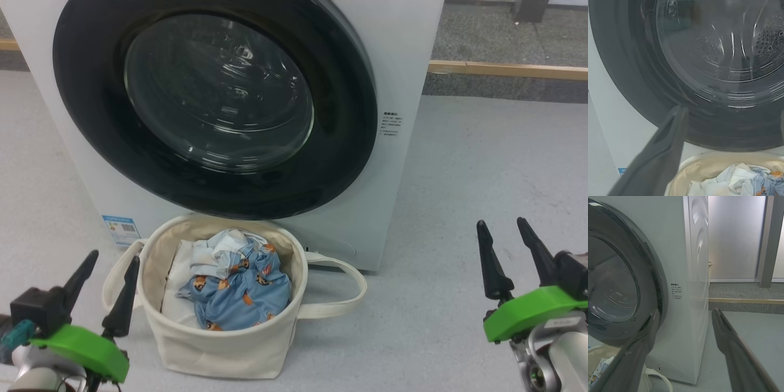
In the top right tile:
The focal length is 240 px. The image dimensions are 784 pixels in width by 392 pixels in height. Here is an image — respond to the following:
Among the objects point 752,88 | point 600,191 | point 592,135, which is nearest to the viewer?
point 752,88

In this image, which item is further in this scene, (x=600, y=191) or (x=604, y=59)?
(x=600, y=191)

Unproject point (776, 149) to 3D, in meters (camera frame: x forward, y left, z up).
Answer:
(0.523, -0.205, -0.120)

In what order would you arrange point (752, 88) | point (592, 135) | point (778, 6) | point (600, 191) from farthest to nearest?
1. point (592, 135)
2. point (600, 191)
3. point (752, 88)
4. point (778, 6)

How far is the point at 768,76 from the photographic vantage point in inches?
17.96

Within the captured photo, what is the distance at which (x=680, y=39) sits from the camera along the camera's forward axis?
443 mm

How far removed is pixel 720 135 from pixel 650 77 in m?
0.175

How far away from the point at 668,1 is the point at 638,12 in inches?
2.00

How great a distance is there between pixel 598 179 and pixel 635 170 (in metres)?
0.785

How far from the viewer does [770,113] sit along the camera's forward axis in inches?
17.82

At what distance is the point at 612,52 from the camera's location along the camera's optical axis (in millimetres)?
420

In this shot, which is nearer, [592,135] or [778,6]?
[778,6]

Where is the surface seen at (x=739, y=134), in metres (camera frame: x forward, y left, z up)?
(0.471, -0.107, -0.074)

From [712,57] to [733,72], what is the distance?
0.054 metres

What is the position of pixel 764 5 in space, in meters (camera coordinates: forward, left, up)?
(0.387, -0.133, 0.161)

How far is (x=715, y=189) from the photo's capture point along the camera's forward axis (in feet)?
1.597

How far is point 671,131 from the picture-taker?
0.095 m

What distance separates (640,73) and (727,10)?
0.188 m

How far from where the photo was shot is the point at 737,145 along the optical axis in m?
0.484

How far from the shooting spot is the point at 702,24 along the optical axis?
0.425 metres

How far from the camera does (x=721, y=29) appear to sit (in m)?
0.427

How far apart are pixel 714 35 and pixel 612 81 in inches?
8.31

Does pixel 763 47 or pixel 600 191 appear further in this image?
pixel 600 191
